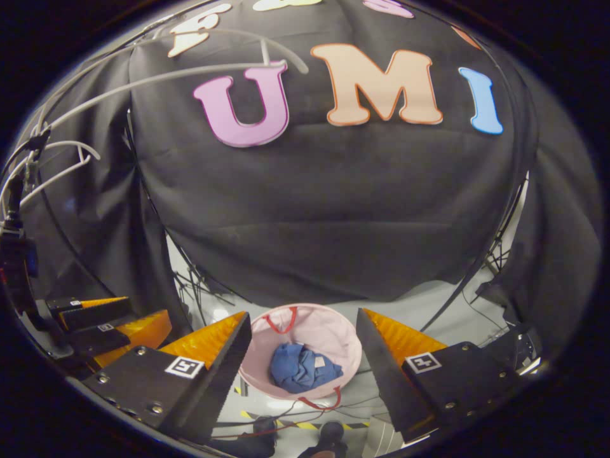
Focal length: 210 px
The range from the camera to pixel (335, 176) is 22.7 inches.
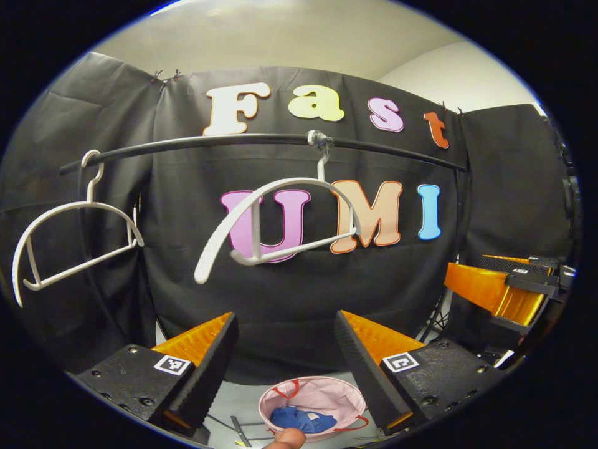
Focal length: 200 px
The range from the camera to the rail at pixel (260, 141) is 8.1 inches.
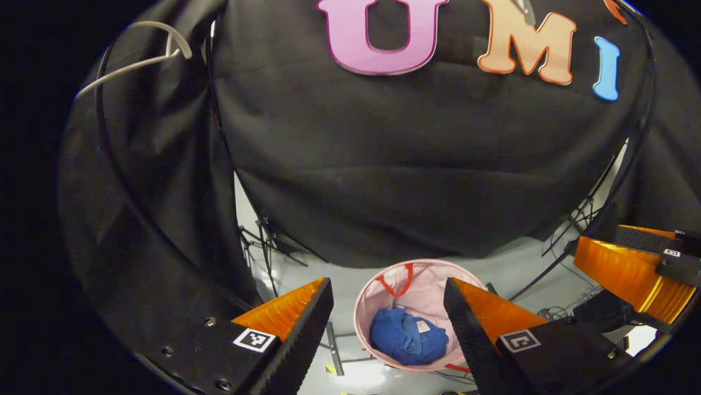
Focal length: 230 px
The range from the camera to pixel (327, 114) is 20.9 inches.
